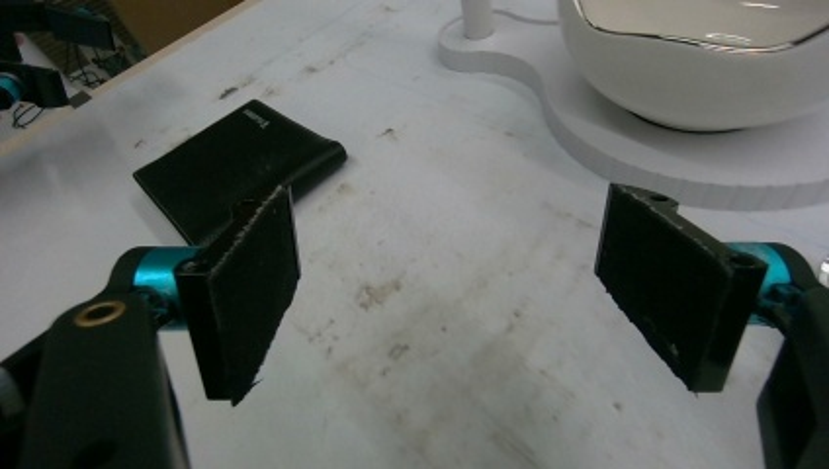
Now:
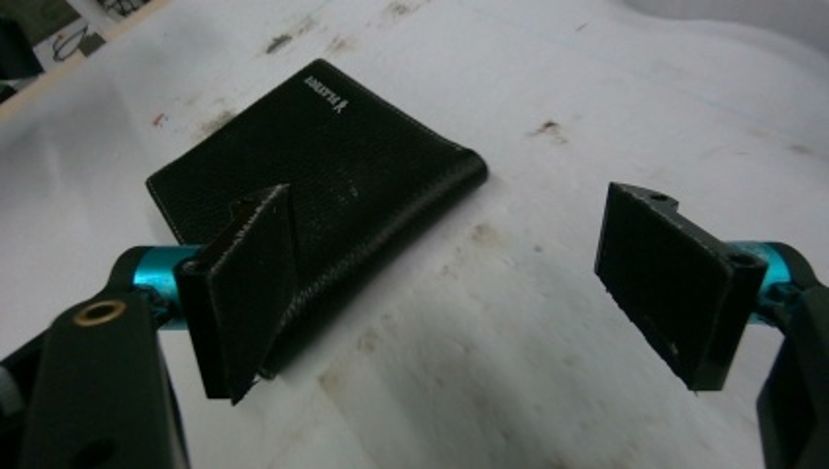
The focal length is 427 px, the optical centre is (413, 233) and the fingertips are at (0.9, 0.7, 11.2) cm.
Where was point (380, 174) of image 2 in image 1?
[283, 157]
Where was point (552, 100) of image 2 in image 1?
[393, 117]
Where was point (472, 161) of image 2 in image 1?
[337, 147]
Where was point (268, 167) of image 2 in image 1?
[216, 159]
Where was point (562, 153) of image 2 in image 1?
[393, 145]
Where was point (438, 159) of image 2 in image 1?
[318, 147]
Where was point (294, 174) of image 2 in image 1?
[232, 162]
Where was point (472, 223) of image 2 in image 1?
[337, 183]
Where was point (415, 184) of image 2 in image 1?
[302, 160]
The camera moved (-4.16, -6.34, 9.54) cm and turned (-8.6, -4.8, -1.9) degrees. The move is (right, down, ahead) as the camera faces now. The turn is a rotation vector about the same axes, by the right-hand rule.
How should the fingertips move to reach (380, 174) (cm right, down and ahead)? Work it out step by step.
Same point in image 1: (283, 157)
Lens distortion: small
Corrected for the turn = (283, 157) rotated by (8.6, 4.8, 1.9) degrees = (321, 87)
Disparity in y = 87 - 174 = -87 px
Pixels from centre = 87 - 233 = -146 px
Depth = (focal length × move down - pixels from centre × move ahead) / disparity = (427 × (-6.34) - (-146) × 9.54) / (-87) = (-2707.18 - (-1392.84)) / (-87) = -1314.34 / (-87) = 15.1 cm
Right of the camera = (x - centre x) × depth / focal length = (380 - 413) × 15.1 / 427 = -1.2 cm
Down from the camera = (y - centre y) × depth / focal length = (174 - 233) × 15.1 / 427 = -2.1 cm
Offset = (right, down, depth) - fingertips = (-1.2, -2.1, 15.1) - (0.9, 0.7, 11.2) = (-2.1, -2.8, 3.9) cm
Between the fingers? no
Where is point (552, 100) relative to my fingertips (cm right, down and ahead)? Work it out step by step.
Same point in image 1: (393, 117)
Lens distortion: small
Corrected for the turn = (393, 117) rotated by (8.6, 4.8, 1.9) degrees = (434, 45)
Disparity in x = 434 - 552 = -118 px
Pixels from centre = 434 - 413 = 21 px
Depth = (focal length × move right - pixels from centre × move ahead) / disparity = (427 × (-4.16) - 21 × 9.54) / (-118) = (-1776.32 - 200.34) / (-118) = -1976.66 / (-118) = 16.8 cm
Right of the camera = (x - centre x) × depth / focal length = (552 - 413) × 16.8 / 427 = 5.5 cm
Down from the camera = (y - centre y) × depth / focal length = (100 - 233) × 16.8 / 427 = -5.2 cm
Offset = (right, down, depth) - fingertips = (5.5, -5.2, 16.8) - (0.9, 0.7, 11.2) = (4.6, -5.9, 5.6) cm
Between the fingers? no
